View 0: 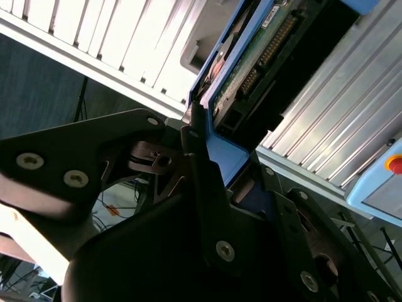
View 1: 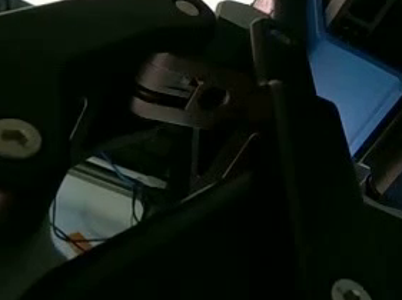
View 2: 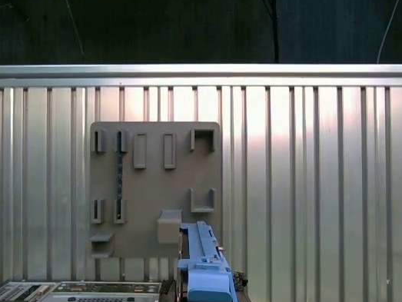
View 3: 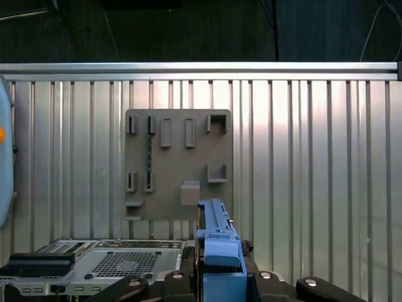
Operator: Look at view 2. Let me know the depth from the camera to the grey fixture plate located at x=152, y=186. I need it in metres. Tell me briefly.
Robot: 0.476 meters.
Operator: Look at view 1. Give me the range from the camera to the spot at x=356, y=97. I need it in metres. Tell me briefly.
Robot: Approximately 0.123 meters.
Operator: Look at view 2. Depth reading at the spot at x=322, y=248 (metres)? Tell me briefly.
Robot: It's roughly 0.499 meters from the lens.
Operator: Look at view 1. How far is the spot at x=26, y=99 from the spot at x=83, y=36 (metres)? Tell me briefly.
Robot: approx 0.018 meters
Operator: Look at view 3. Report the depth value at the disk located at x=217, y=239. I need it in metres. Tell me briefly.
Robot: Its depth is about 0.135 meters.
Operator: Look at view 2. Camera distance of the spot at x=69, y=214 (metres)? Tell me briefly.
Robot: Around 0.475 meters.
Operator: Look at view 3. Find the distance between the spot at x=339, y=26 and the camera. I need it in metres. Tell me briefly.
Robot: I'd estimate 1.313 meters.
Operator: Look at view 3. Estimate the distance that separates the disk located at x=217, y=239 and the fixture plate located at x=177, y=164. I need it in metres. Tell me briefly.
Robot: They're about 0.352 meters apart.
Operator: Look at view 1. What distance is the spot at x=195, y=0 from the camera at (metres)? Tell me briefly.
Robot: 0.111 meters, roughly.
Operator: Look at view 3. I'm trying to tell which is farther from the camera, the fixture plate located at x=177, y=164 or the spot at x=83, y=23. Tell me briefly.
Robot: The spot at x=83, y=23 is further away.
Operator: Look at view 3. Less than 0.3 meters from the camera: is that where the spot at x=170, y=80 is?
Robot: no
